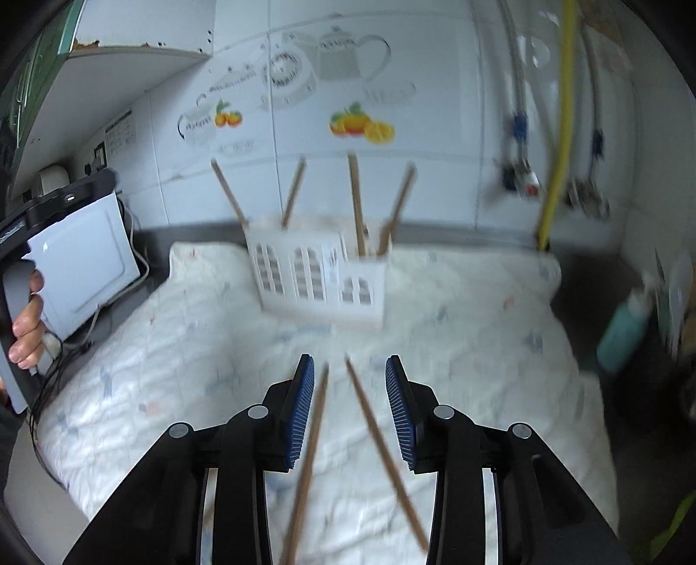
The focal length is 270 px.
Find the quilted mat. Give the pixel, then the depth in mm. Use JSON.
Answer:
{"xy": [479, 348], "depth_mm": 317}

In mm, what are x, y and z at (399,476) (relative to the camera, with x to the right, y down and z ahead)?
(46, 158, 192)

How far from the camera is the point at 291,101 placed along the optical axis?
0.337m

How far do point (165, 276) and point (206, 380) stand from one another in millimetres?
435

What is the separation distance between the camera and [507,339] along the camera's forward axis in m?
0.323

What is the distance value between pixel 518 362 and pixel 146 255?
2.805 feet

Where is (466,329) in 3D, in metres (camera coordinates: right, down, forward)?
(0.169, 0.047, 0.351)

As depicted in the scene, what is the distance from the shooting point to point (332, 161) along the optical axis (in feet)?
1.263

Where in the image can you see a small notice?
[119,137]

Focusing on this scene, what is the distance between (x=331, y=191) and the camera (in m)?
0.413

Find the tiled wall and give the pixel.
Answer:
[436, 64]

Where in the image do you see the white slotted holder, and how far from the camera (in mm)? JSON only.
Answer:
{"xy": [317, 274], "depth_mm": 332}

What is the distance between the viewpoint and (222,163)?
1.382ft

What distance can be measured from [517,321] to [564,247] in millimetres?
156

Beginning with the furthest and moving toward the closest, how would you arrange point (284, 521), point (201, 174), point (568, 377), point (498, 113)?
point (201, 174) → point (498, 113) → point (568, 377) → point (284, 521)

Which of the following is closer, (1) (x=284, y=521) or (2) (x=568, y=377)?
(1) (x=284, y=521)

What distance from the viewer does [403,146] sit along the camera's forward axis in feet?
1.137

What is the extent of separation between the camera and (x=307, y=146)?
37.8 centimetres

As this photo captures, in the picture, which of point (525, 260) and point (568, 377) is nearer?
point (568, 377)

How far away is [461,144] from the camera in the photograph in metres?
0.321

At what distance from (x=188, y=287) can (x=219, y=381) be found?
11.26 inches
